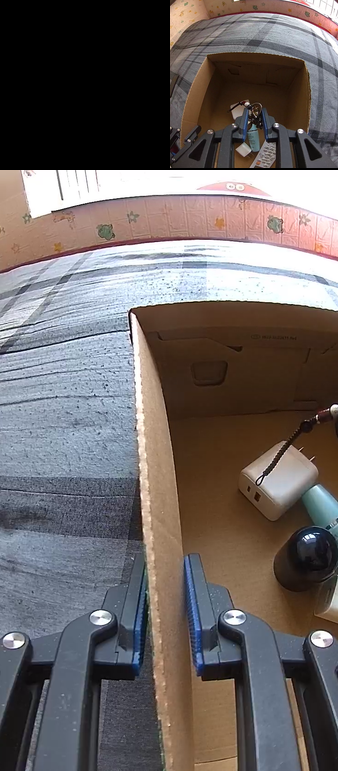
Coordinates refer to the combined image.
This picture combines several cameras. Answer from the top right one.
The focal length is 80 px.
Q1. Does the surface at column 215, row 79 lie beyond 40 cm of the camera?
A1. nope

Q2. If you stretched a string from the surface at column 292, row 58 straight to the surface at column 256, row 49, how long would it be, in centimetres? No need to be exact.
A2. They're about 21 cm apart.

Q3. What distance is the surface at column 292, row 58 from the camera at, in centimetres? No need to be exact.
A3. Close to 13 cm.

